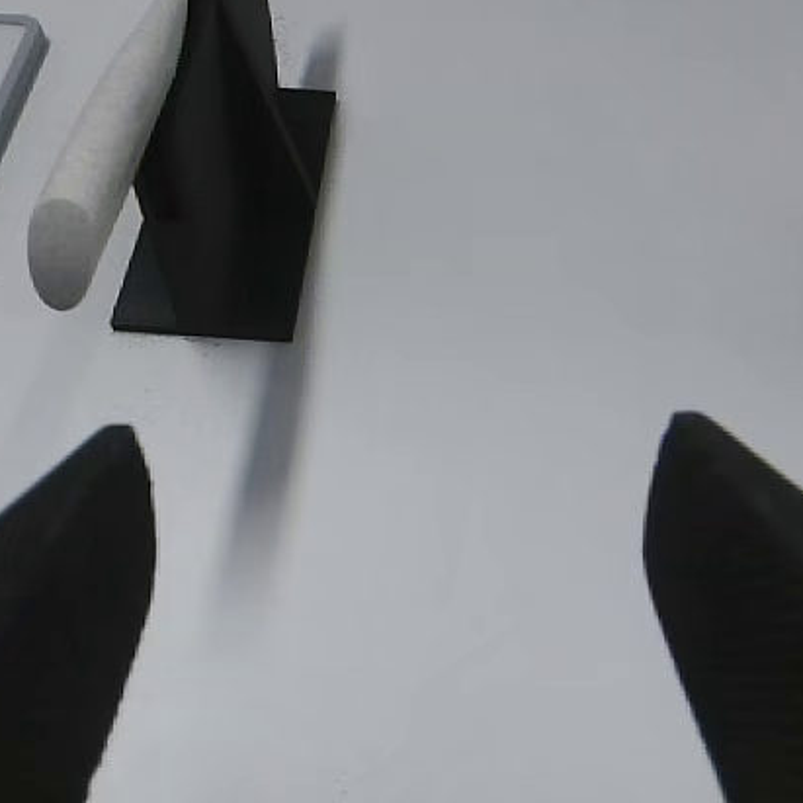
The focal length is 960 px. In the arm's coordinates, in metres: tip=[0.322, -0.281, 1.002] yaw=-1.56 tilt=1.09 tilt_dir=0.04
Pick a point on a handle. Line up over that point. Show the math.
Handle: at (108, 139)
Spot straight below the gripper: below the image
Error right in the image ≈ -0.088 m
Error up in the image ≈ 0.157 m
Image right, in the arm's axes = (cos(yaw), sin(yaw)) = (cos(-1.56), sin(-1.56)) = (0.011, -1.000)
Image up, in the arm's axes = (-sin(yaw), cos(yaw)) = (1.000, 0.011)
Move = error right × image right + error up × image up = -0.088 × (0.011, -1.000) + 0.157 × (1.000, 0.011) = (0.156, 0.090) m
New position = tip + move = (0.322, -0.281) + (0.156, 0.090) = (0.478, -0.191) m
Length of the move = √(0.156² + 0.090²) = 0.180 m
Already lined up (within 0.02 m)? 0.180 ≥ 0.02, so no
